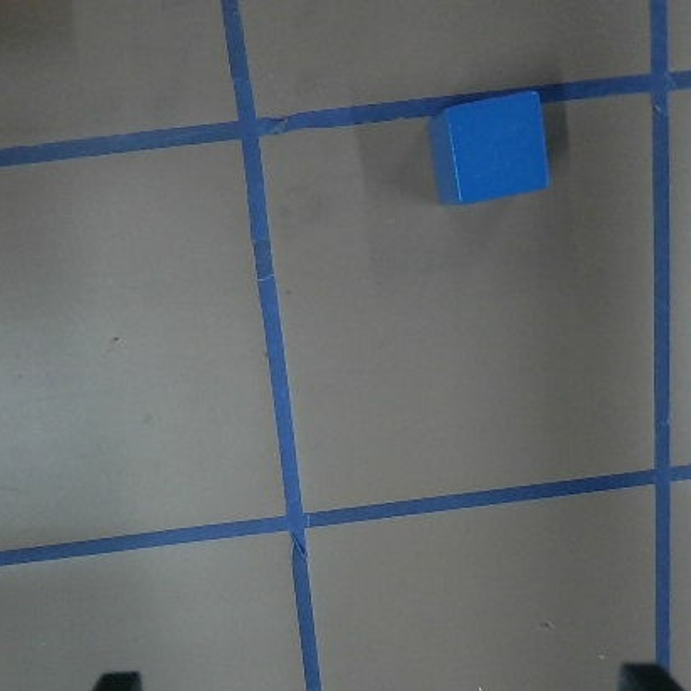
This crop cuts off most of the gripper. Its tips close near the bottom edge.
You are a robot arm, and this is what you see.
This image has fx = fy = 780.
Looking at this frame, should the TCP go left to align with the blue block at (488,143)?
Nope
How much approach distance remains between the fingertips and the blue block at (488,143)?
Approximately 0.263 meters
